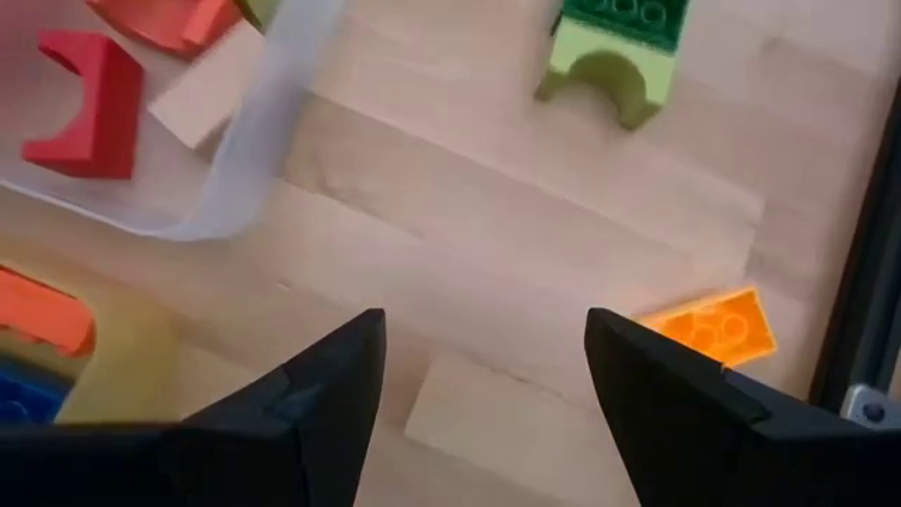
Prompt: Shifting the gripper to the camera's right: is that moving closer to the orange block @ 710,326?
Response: Yes.

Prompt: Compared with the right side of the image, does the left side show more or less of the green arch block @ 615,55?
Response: Less.

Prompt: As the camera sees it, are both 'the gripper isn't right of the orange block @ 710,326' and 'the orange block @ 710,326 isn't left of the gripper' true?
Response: Yes.

